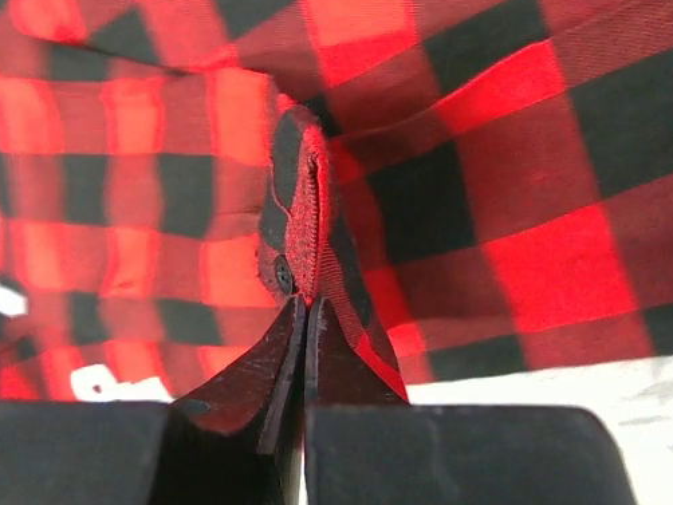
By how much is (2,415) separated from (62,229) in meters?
0.29

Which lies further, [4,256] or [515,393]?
[4,256]

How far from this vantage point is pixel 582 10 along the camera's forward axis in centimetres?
16.5

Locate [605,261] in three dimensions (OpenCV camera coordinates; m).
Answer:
(0.089, 0.003, 0.176)

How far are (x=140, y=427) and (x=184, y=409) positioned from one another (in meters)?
0.04

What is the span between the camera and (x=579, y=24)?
16.6 cm

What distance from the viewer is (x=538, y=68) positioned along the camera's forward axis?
17.3cm

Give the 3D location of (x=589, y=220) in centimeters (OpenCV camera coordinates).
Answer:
(8.4, -1.1, 17.6)

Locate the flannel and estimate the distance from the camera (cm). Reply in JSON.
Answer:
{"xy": [307, 216], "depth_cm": 14.5}

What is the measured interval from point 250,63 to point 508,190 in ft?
0.40

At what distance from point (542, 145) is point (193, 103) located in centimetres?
15.3

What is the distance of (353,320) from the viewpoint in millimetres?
158

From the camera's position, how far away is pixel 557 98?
17.3cm

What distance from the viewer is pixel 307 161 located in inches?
5.65

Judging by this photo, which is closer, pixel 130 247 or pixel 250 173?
pixel 250 173

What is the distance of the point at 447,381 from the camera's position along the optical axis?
21.9cm

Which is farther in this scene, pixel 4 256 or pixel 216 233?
pixel 4 256

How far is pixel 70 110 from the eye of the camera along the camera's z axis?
0.885 feet
